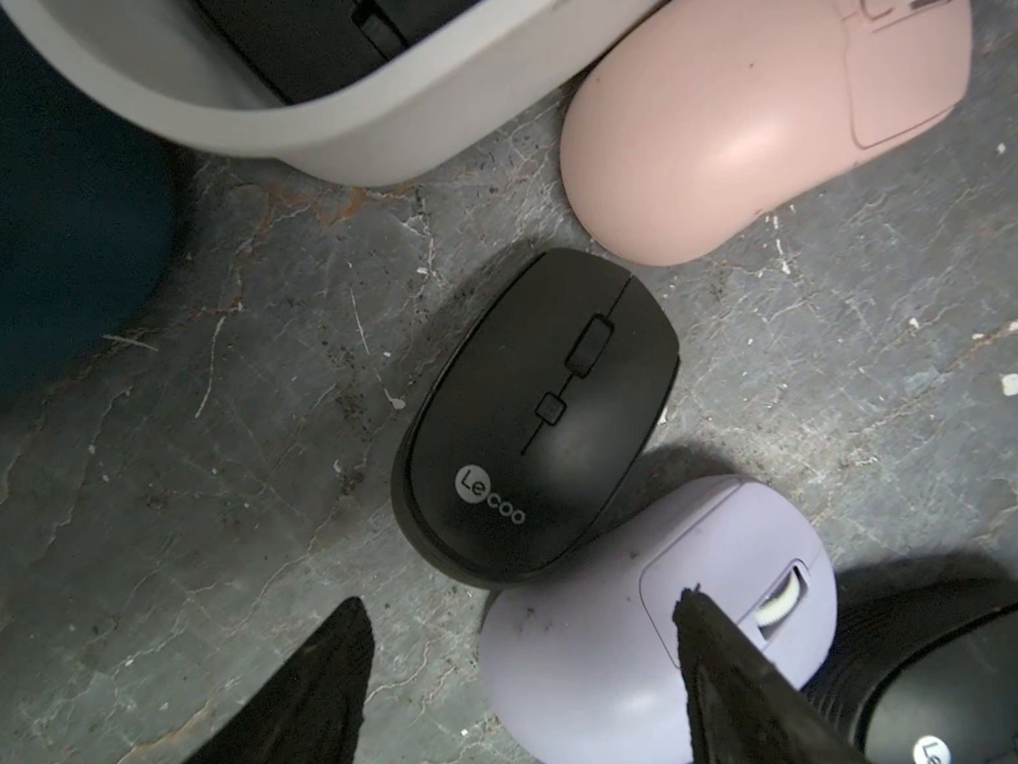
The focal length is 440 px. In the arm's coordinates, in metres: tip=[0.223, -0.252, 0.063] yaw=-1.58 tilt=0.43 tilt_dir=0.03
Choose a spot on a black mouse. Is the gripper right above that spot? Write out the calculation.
Black mouse: at (528, 436)
Where the gripper would land: (526, 575)
Error right in the image ≈ 0.001 m
Error up in the image ≈ 0.036 m
Image right, in the arm's axes = (cos(yaw), sin(yaw)) = (cos(-1.58), sin(-1.58)) = (-0.009, -1.000)
Image up, in the arm's axes = (-sin(yaw), cos(yaw)) = (1.000, -0.009)
Move = error right * image right + error up * image up = 0.001 * (-0.009, -1.000) + 0.036 * (1.000, -0.009) = (0.036, -0.001) m
New position = tip + move = (0.223, -0.252) + (0.036, -0.001) = (0.259, -0.253) m
Distance to move = sqrt(0.036^2 + (-0.001)^2) = 0.036 m
Lined up (within 0.02 m)? 0.036 >= 0.02, so no
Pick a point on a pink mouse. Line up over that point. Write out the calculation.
Pink mouse: at (743, 97)
Where the gripper would land: (526, 575)
Error right in the image ≈ 0.051 m
Error up in the image ≈ 0.111 m
Image right, in the arm's axes = (cos(yaw), sin(yaw)) = (cos(-1.58), sin(-1.58)) = (-0.009, -1.000)
Image up, in the arm's axes = (-sin(yaw), cos(yaw)) = (1.000, -0.009)
Move = error right * image right + error up * image up = 0.051 * (-0.009, -1.000) + 0.111 * (1.000, -0.009) = (0.111, -0.052) m
New position = tip + move = (0.223, -0.252) + (0.111, -0.052) = (0.334, -0.304) m
Distance to move = sqrt(0.111^2 + (-0.052)^2) = 0.123 m
Already lined up (within 0.02 m)? 0.123 >= 0.02, so no
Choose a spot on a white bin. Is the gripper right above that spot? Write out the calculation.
White bin: at (536, 53)
Where the gripper would land: (526, 575)
Error right in the image ≈ 0.003 m
Error up in the image ≈ 0.118 m
Image right, in the arm's axes = (cos(yaw), sin(yaw)) = (cos(-1.58), sin(-1.58)) = (-0.009, -1.000)
Image up, in the arm's axes = (-sin(yaw), cos(yaw)) = (1.000, -0.009)
Move = error right * image right + error up * image up = 0.003 * (-0.009, -1.000) + 0.118 * (1.000, -0.009) = (0.118, -0.004) m
New position = tip + move = (0.223, -0.252) + (0.118, -0.004) = (0.341, -0.256) m
Distance to move = sqrt(0.118^2 + (-0.004)^2) = 0.118 m
Lined up (within 0.02 m)? 0.118 >= 0.02, so no
